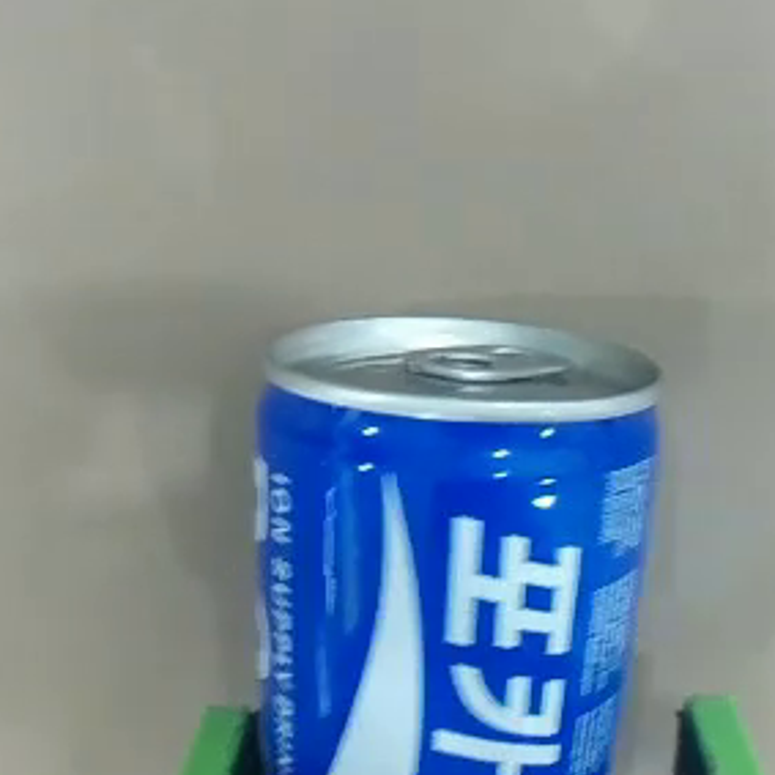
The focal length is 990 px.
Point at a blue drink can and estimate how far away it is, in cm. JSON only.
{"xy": [453, 466], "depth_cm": 10.6}
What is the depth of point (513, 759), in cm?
11.7
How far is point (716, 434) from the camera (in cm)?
15.4
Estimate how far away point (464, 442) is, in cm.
10.6
